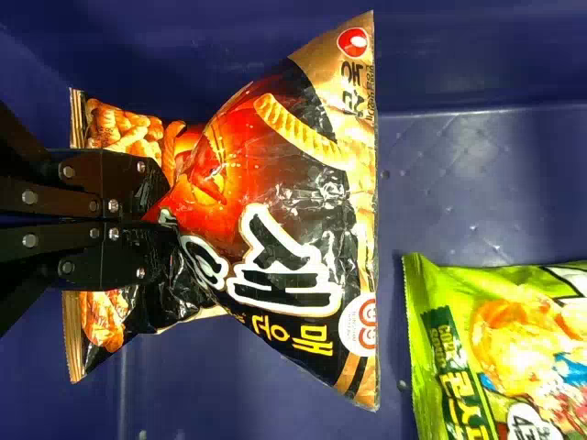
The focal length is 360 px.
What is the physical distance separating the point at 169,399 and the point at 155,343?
0.038 meters

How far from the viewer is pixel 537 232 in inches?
9.43

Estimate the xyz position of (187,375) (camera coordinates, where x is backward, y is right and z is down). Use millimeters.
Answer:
(-245, -75, 108)

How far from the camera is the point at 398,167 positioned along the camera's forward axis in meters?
0.256

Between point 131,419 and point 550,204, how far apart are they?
0.319 meters

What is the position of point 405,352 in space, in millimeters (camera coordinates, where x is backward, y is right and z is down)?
(-236, 71, 88)

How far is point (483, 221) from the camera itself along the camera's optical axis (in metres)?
0.244

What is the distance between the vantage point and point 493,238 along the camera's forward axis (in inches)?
9.51

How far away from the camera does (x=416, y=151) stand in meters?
0.257

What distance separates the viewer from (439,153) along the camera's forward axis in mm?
255

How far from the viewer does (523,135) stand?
9.90 inches

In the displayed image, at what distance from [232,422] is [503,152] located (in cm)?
26.0

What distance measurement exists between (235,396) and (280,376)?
3.3 centimetres

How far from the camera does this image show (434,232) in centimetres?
24.6
